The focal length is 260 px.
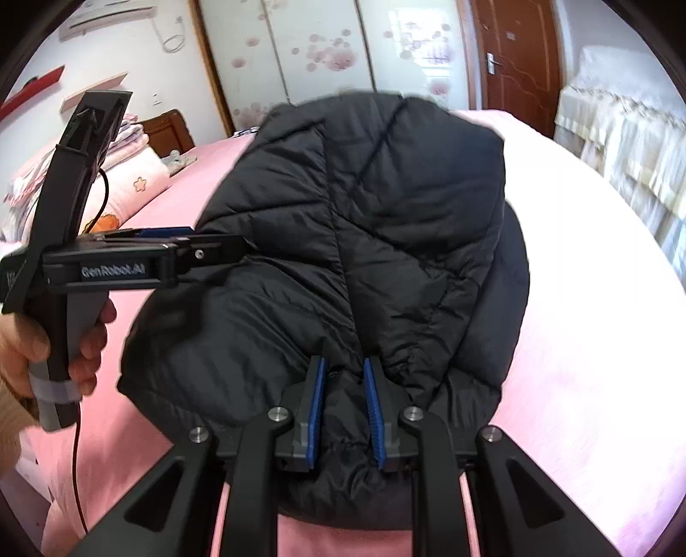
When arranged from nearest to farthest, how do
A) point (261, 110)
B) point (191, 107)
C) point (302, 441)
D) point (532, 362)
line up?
point (302, 441) → point (532, 362) → point (191, 107) → point (261, 110)

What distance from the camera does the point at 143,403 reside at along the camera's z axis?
0.128 m

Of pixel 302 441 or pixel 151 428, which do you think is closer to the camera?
pixel 302 441

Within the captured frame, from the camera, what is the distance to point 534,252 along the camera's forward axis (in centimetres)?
24.4

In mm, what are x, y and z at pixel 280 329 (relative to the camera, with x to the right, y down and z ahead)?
(-37, 19, 146)

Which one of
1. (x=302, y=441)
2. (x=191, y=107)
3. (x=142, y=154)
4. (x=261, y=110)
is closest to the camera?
(x=302, y=441)

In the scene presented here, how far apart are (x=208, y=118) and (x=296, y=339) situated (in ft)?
7.974

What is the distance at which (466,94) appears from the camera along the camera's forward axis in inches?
51.44

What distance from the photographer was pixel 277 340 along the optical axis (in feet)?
0.469

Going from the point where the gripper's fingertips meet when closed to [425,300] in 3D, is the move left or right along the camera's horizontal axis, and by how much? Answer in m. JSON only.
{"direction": "right", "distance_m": 0.043}

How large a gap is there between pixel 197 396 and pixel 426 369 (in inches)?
4.99

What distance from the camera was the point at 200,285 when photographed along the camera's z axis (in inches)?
6.42

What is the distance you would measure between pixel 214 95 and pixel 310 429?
2.642 meters

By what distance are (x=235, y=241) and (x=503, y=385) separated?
0.216m

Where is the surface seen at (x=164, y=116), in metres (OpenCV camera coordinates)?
(-1.215, -1.207, 1.139)

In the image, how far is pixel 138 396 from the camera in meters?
0.129

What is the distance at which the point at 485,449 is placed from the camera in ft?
0.196

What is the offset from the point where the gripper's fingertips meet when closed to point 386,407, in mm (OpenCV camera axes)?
(13, 2, -46)

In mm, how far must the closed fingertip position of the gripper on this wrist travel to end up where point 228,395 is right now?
66

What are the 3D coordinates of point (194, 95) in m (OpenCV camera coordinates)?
(-1.234, -1.644, 1.420)

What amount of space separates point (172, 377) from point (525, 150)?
777 mm

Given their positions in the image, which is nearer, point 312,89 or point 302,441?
point 302,441

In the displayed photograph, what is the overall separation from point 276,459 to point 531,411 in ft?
0.590

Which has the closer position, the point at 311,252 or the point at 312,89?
the point at 311,252

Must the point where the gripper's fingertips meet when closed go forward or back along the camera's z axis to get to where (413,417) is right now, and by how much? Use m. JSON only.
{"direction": "back", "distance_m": 0.054}

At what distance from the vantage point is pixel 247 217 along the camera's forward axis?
162 mm

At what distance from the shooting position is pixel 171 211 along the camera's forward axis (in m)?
0.595
